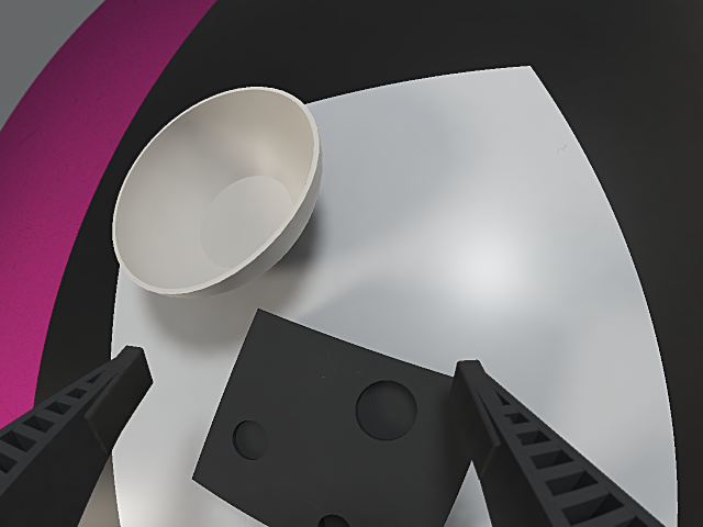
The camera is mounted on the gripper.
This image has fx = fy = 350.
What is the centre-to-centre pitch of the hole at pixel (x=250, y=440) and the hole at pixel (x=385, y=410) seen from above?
5.5 centimeters
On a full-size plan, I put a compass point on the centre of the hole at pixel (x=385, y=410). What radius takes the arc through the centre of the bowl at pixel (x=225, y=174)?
13.4 centimeters
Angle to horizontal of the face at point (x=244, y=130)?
59 degrees
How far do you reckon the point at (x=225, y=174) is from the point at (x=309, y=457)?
17.3 centimeters
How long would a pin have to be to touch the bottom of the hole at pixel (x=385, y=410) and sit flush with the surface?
0.5 centimeters
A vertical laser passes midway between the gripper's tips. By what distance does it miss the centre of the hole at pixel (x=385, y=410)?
2.6 centimeters
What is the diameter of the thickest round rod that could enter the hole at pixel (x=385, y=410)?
2.2 centimeters
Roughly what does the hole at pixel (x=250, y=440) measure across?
1.6 centimeters
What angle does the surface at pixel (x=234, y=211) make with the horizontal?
0 degrees
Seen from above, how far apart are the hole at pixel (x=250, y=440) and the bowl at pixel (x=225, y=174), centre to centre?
12.2 centimeters
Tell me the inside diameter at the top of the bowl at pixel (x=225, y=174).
11.7 centimeters
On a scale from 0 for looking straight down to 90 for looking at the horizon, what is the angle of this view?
25 degrees
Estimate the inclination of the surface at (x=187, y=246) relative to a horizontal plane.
45 degrees
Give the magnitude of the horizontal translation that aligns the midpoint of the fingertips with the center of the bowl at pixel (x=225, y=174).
11.1 centimeters
